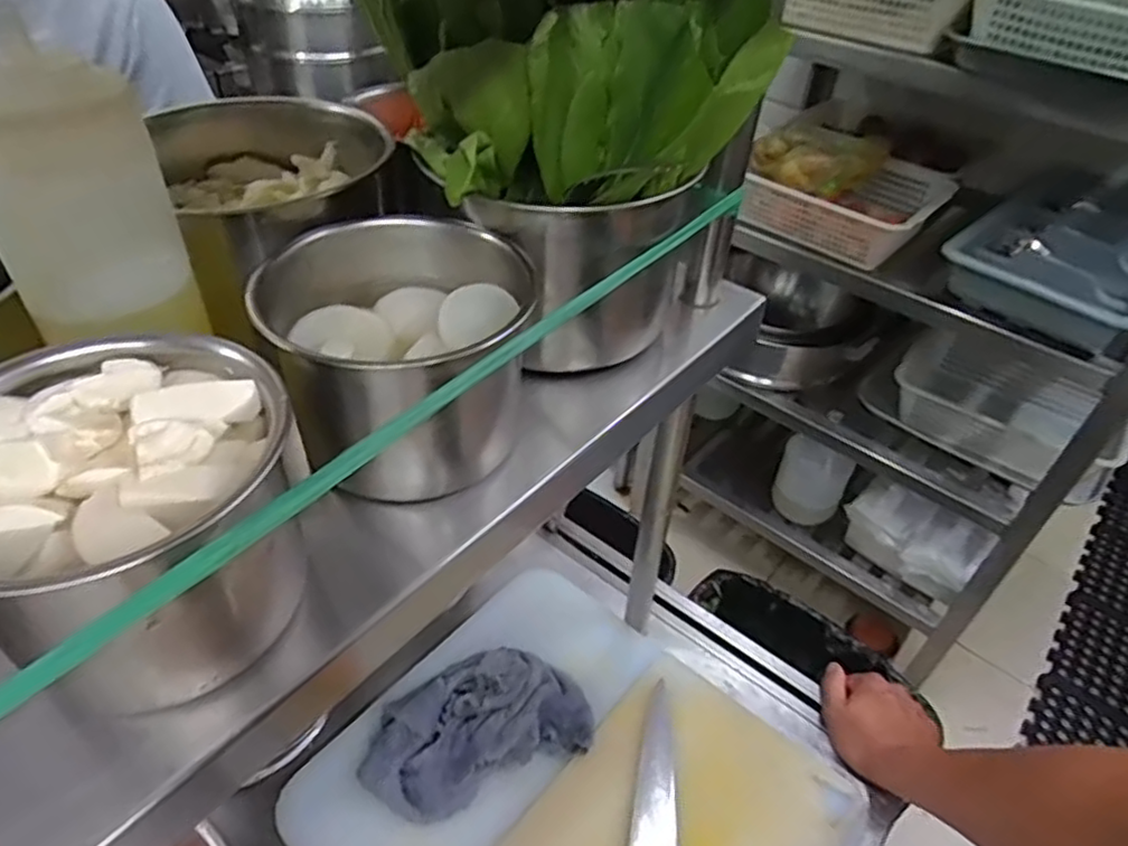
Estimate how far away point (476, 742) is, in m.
0.604
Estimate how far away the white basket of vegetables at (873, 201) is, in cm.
128.4
